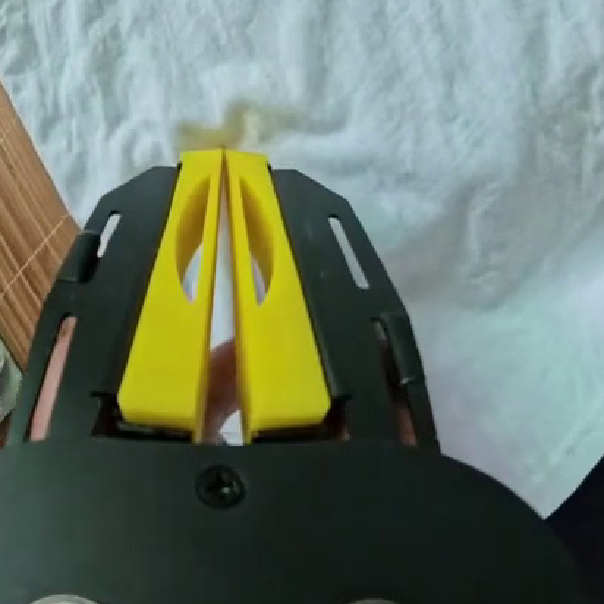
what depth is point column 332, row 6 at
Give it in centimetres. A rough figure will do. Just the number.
17
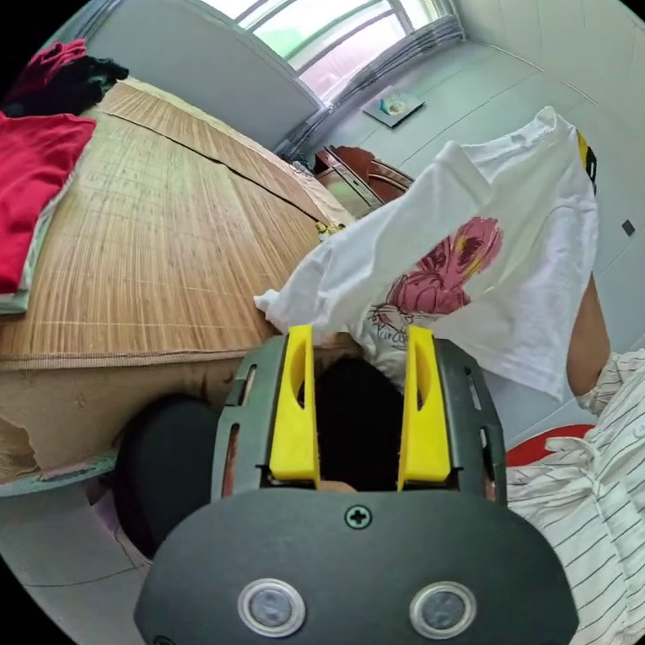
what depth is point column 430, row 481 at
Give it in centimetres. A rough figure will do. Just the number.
5
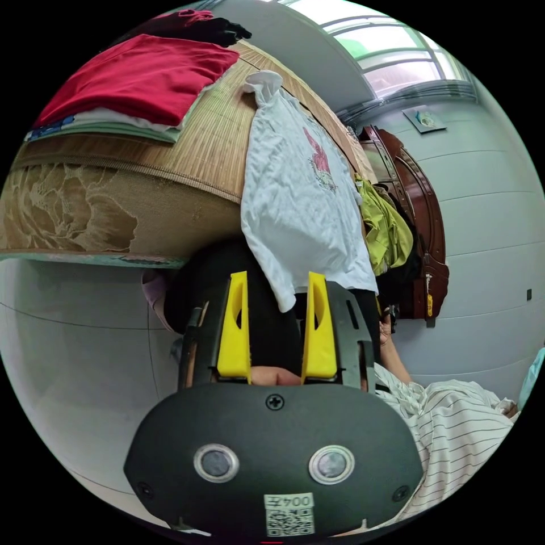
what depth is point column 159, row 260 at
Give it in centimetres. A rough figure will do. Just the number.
31
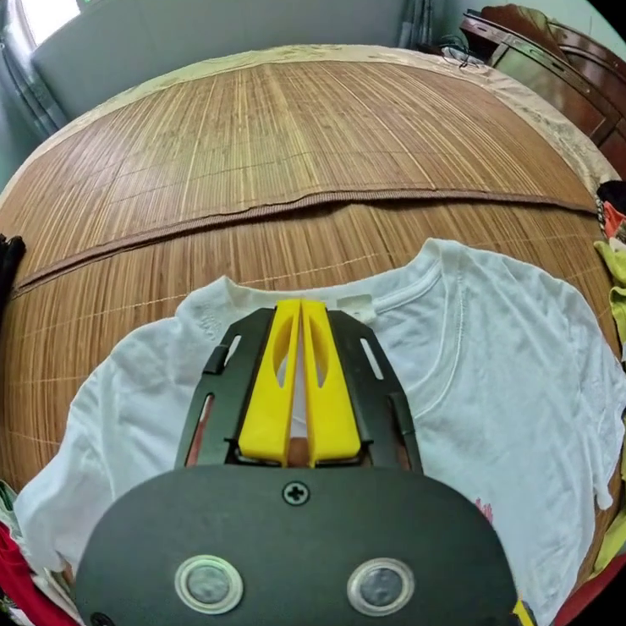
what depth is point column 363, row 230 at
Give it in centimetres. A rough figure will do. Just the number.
22
